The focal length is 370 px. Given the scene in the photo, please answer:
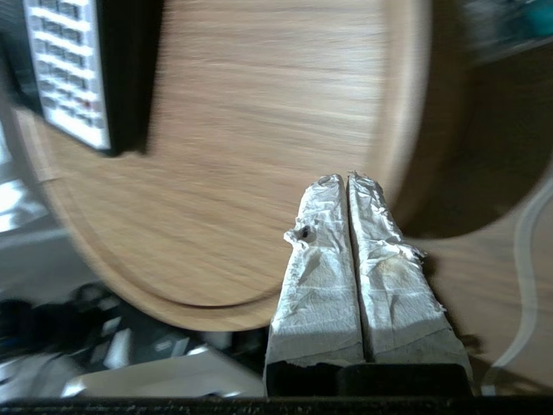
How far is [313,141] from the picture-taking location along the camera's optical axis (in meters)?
0.192

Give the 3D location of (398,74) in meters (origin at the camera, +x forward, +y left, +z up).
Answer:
(0.156, -0.053, 0.058)

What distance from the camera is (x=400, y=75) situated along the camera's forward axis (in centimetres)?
15.5

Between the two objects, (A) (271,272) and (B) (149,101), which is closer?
(A) (271,272)

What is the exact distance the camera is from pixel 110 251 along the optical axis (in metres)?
0.353

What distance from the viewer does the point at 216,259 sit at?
260 mm

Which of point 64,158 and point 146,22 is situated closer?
point 146,22

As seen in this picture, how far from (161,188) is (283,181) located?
11.4cm

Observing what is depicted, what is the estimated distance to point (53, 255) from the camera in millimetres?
706

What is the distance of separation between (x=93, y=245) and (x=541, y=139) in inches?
15.18

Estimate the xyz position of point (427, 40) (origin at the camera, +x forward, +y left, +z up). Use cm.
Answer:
(14.8, -6.3, 7.0)

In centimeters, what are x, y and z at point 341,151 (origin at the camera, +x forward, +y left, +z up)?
(18.3, -3.3, 2.8)

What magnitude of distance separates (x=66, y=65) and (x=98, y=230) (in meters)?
0.151

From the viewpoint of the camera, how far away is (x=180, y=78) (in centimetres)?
24.4

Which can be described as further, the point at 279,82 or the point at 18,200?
the point at 18,200

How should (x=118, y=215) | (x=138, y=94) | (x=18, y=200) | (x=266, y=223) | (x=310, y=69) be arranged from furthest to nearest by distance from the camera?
1. (x=18, y=200)
2. (x=118, y=215)
3. (x=138, y=94)
4. (x=266, y=223)
5. (x=310, y=69)

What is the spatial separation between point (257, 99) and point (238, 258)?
4.05 inches

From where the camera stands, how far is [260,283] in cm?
23.9

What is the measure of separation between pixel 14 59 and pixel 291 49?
24.0cm

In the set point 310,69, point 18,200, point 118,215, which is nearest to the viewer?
point 310,69

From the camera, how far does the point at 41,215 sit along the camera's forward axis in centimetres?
67.1

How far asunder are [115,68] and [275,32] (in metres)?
0.118

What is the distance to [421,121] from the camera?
16.3 cm
